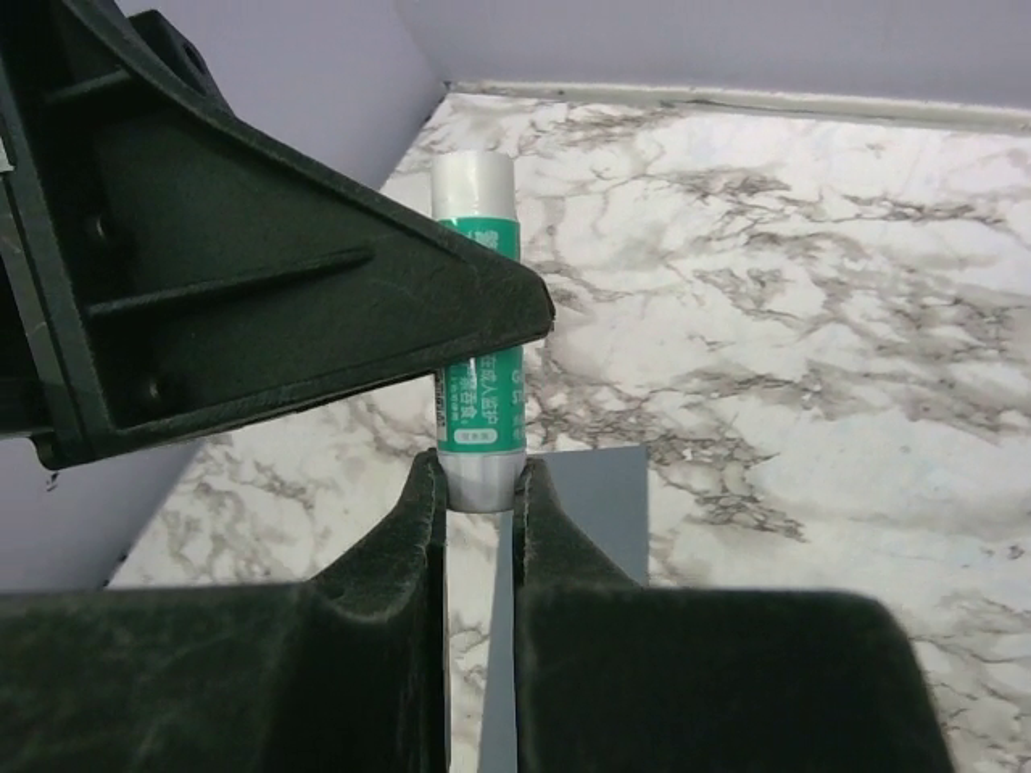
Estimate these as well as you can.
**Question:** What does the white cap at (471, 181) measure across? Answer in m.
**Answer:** Around 0.017 metres

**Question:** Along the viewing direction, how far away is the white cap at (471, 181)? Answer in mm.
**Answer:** Around 127 millimetres

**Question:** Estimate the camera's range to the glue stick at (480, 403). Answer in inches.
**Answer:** Around 5.0 inches

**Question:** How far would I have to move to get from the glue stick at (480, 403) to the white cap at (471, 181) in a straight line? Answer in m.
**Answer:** Around 0.045 metres

